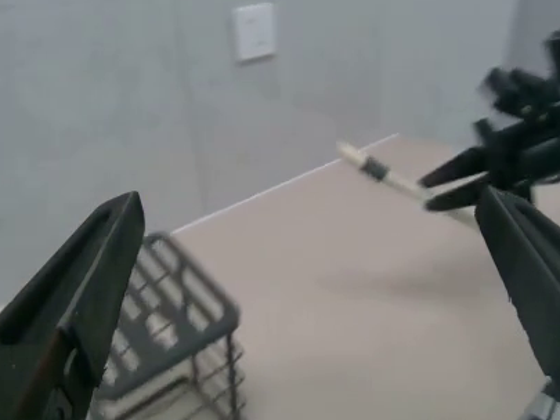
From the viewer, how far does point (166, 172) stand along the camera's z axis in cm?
73.2

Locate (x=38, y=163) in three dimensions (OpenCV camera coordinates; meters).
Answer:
(-0.317, -0.060, 0.588)

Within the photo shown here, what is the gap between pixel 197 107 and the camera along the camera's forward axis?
73.2 centimetres

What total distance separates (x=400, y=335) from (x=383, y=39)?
71.7cm

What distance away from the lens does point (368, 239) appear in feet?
2.438

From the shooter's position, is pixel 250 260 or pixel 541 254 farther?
pixel 250 260

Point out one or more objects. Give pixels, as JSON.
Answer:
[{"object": "rack", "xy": [163, 332]}]

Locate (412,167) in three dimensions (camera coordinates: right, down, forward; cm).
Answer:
(29.8, -9.3, 101.1)

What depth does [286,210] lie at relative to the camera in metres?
0.822

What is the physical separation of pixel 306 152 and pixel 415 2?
45.3 centimetres

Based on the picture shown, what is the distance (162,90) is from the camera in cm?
68.0

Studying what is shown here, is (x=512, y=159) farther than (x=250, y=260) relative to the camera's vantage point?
No

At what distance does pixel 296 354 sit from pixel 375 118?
2.417 ft

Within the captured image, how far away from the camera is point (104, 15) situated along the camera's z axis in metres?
0.587

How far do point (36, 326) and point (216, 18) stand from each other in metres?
0.701

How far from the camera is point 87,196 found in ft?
2.136

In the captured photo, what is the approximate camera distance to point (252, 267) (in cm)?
66.7

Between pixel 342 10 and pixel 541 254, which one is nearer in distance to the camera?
pixel 541 254
